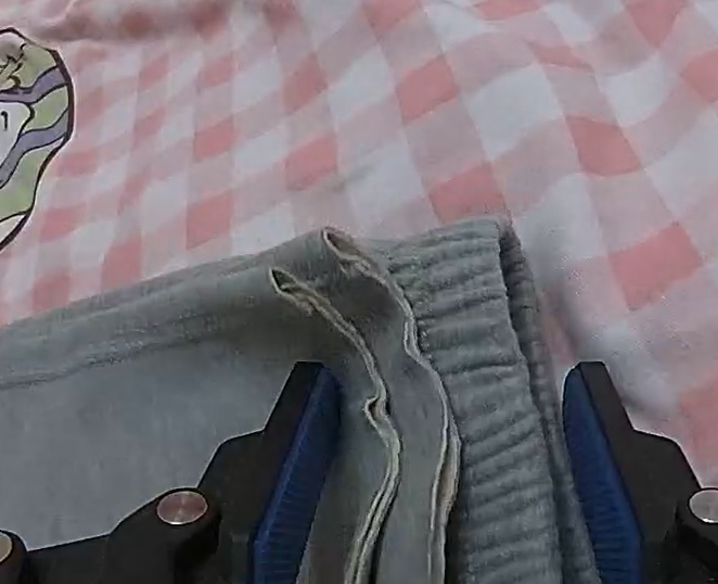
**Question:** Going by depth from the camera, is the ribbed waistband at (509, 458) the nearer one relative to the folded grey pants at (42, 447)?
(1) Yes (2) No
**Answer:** 1

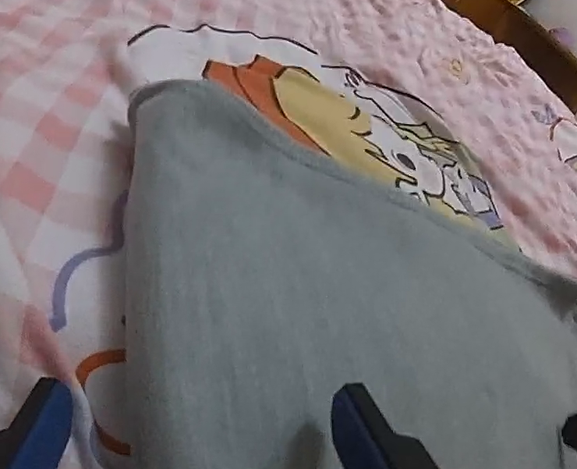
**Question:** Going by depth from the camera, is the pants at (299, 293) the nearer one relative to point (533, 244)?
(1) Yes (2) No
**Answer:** 1

